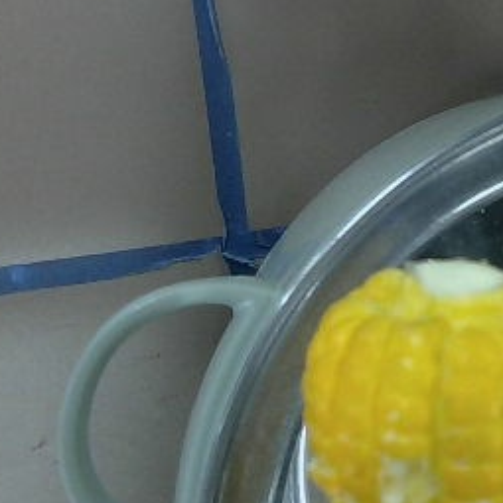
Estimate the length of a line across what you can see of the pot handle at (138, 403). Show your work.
True span ≈ 3.8 cm
Edge pixels: (69, 381), (219, 429)
Apparent span = √((219 - 69)² + (429 - 381)²) = 157 px
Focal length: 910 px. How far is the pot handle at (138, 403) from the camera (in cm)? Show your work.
Depth = focal length · true span / apparent span = 910 · 3.8 / 157 = 22.0 cm
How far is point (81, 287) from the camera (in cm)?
33.3
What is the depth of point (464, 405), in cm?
11.9
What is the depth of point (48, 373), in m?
0.33
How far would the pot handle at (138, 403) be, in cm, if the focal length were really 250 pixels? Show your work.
Depth = focal length · true span / apparent span = 250 · 3.8 / 157 = 6.1 cm
